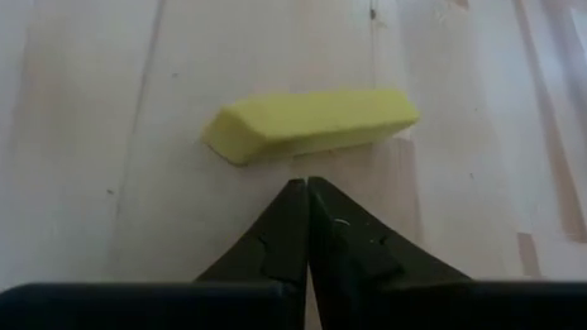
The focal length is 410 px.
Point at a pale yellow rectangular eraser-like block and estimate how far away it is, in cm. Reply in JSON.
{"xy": [313, 125], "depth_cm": 10.5}
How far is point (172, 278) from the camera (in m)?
0.094
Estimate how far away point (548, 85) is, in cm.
19.6
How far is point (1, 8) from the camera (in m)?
0.101
